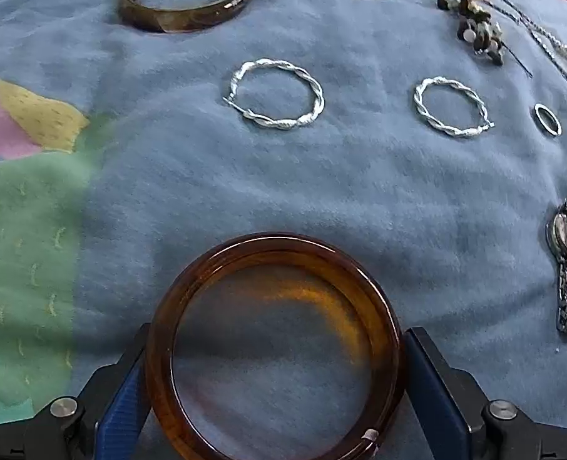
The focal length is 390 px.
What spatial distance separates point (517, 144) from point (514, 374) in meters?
0.111

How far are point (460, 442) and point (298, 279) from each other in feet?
0.223

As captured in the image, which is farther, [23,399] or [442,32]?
[442,32]

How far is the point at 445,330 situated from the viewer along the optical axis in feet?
0.381

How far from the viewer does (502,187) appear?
0.147 metres

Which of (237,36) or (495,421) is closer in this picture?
(495,421)

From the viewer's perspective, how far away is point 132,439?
3.07 inches

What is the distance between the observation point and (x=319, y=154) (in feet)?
0.468

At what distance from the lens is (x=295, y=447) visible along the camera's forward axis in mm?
95

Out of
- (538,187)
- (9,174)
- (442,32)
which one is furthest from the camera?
(442,32)

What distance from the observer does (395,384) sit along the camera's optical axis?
0.101 m

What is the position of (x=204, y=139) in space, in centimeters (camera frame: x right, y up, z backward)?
(-2.9, 3.4, -13.9)

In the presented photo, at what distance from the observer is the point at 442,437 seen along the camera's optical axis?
0.244ft

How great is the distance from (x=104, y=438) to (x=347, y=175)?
11.5 centimetres

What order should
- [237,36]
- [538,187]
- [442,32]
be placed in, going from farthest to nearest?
1. [442,32]
2. [237,36]
3. [538,187]

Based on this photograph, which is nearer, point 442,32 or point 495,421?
point 495,421

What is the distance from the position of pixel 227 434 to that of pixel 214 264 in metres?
0.049

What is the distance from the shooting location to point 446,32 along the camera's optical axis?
0.200 m

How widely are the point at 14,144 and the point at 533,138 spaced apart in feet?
0.799

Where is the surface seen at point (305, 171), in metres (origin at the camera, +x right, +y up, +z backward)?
(0.008, 0.021, -0.138)

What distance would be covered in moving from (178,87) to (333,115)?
0.066 meters

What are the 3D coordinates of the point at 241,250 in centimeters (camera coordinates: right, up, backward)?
(-1.2, -0.6, -11.1)

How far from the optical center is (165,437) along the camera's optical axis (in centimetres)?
9.2
